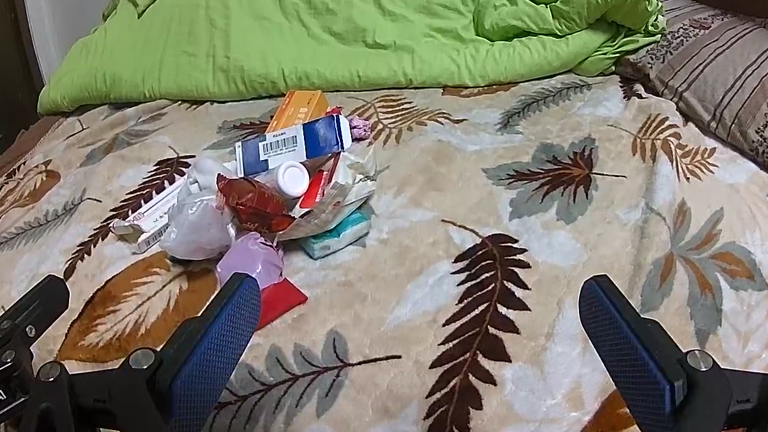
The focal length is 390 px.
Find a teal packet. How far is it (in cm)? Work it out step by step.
Pixel: (338, 237)
Opposite edges: (306, 254), (371, 216)
Span in the image = √((371 − 306)² + (254 − 216)²) = 75 px
Actual span ≈ 6.2 cm
Distance = focal length × actual span ÷ span in the image = 390 × 6.2 ÷ 75 = 32.2 cm
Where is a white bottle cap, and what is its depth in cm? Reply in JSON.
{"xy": [292, 178], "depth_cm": 30.1}
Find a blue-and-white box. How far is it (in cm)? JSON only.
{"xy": [297, 140], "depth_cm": 32.8}
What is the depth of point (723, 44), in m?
0.484
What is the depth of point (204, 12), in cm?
56.3
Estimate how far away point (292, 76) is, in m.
0.558
